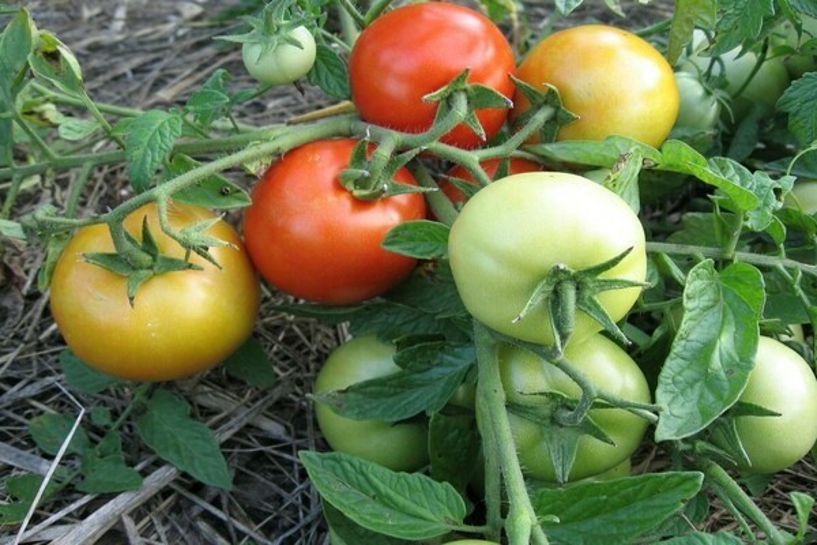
Which of the two, the red tomato @ (326, 228) or the tomato leaf @ (710, 348), is further from the camera?
=> The red tomato
What's the distance between the green tomato @ (539, 244) and the orange-yellow tomato @ (159, 304)? Roughly is fine. Write numbers in words.
=> One hundred fifty-nine millimetres
From the camera, how far is the green tomato @ (539, 244)? Roughly is fine. Write numbers in words.
=> Four hundred thirty-three millimetres
